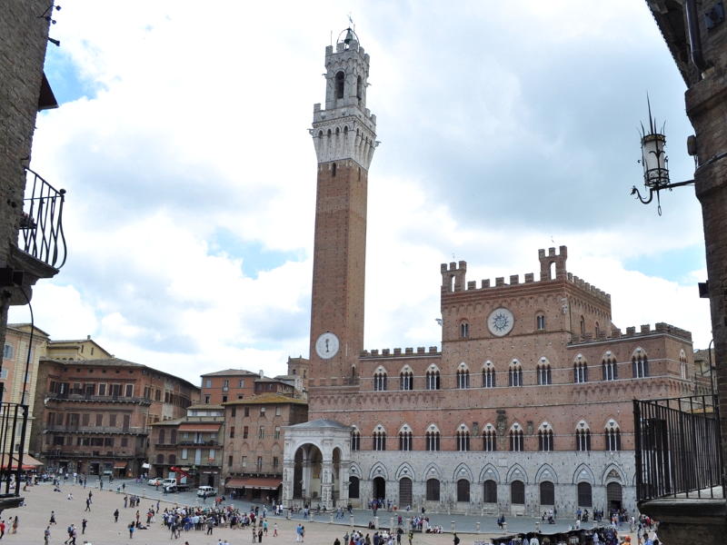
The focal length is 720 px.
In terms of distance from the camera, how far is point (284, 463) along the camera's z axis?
177 ft

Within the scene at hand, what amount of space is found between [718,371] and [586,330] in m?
45.6

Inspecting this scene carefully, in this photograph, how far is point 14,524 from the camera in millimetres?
34938

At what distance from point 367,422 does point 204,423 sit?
17.5 metres

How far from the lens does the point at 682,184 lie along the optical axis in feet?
28.9

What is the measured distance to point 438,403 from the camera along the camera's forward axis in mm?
52062

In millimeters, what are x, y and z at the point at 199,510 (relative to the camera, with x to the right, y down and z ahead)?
(-10115, 14654, 44125)

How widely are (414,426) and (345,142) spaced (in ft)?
82.5

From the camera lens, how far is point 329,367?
57000 millimetres

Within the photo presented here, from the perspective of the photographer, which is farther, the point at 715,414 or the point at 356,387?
the point at 356,387

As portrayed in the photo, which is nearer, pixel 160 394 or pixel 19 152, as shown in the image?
pixel 19 152

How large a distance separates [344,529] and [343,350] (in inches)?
656

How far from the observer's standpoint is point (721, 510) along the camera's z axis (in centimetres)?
771

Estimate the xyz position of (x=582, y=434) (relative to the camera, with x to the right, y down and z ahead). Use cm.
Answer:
(1404, 1038, 4578)

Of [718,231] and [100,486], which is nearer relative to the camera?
[718,231]

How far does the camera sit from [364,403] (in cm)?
5475

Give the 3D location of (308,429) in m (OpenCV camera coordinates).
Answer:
(-4.12, 11.76, 53.69)

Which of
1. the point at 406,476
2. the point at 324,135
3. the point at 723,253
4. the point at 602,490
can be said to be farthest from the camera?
the point at 324,135

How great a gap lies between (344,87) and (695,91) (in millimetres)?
58439

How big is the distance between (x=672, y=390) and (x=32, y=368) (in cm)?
4670

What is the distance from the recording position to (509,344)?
165 feet

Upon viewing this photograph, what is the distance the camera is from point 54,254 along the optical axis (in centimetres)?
863

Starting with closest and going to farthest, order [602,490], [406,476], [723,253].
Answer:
[723,253] < [602,490] < [406,476]
